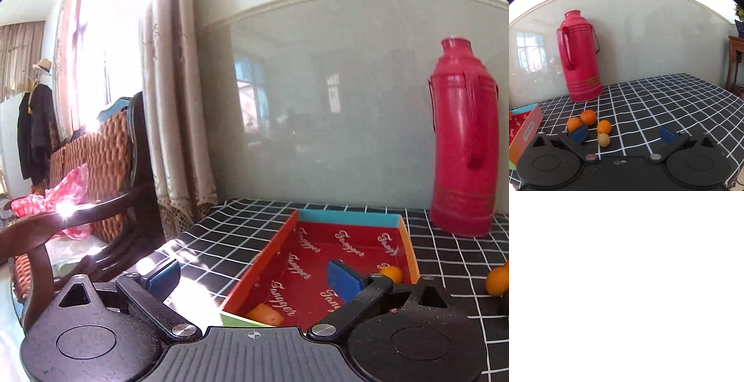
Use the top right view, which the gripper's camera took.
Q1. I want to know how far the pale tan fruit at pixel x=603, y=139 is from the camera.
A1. 19.0 centimeters

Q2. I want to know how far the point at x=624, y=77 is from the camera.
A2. 53.7 centimeters

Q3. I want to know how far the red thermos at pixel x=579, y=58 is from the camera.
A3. 33.0 centimeters

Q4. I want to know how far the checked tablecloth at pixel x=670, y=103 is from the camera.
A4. 31.1 centimeters

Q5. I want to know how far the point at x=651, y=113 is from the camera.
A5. 27.9 centimeters

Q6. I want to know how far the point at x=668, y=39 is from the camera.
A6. 49.9 centimeters

